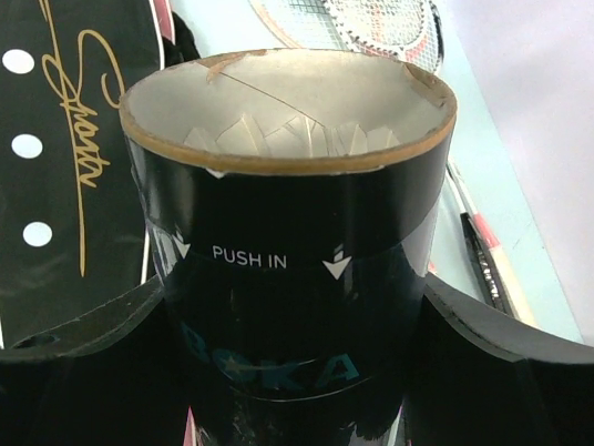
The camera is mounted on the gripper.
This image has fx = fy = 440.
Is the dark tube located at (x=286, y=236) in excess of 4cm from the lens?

Yes

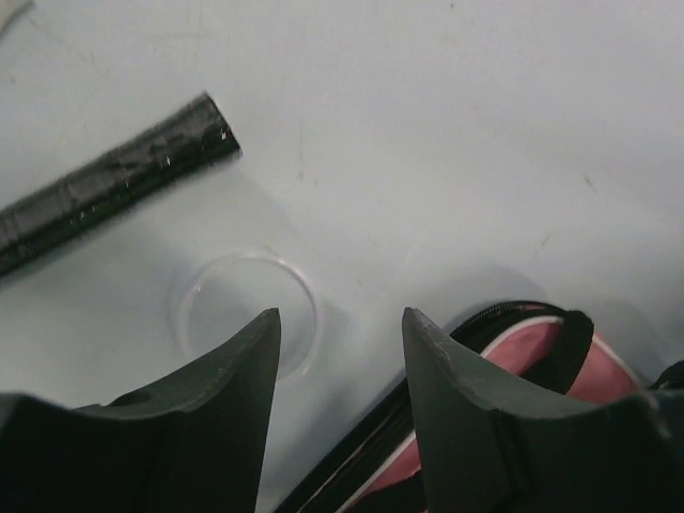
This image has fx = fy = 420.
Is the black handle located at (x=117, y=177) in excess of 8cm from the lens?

Yes

